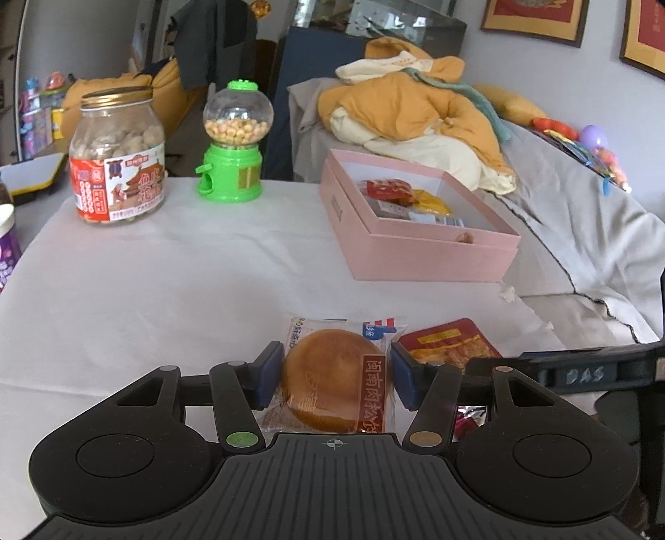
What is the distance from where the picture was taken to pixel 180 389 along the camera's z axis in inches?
3.20

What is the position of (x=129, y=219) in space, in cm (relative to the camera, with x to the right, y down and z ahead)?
(-22.4, -6.1, 28.6)

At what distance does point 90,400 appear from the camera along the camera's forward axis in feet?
0.457

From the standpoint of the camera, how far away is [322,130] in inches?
45.70

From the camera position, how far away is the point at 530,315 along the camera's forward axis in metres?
0.317

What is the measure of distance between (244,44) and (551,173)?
53.15 inches

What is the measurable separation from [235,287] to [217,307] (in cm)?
2.7

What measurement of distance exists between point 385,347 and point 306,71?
1549 millimetres

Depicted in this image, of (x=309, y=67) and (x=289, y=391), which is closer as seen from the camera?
(x=289, y=391)

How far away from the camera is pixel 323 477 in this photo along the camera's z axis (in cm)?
4.8

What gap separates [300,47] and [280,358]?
61.05 inches

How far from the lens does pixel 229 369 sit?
0.096 meters

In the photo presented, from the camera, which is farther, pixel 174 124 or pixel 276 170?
pixel 276 170

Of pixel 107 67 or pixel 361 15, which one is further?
pixel 107 67

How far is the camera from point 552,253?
71.7 cm

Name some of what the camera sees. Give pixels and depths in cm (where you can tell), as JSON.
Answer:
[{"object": "clear wrapper", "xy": [328, 378]}, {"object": "open pink box", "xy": [416, 245], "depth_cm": 28.7}, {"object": "grey-covered sofa", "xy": [582, 233], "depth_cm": 72.3}, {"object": "peanut jar", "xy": [116, 158], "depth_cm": 23.7}, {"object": "green gumball dispenser", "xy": [235, 146], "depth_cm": 34.0}, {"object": "purple cup", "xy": [8, 245]}]

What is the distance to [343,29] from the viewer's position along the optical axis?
126.9 cm

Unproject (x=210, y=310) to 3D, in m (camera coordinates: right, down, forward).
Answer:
(-0.095, 0.027, 0.227)
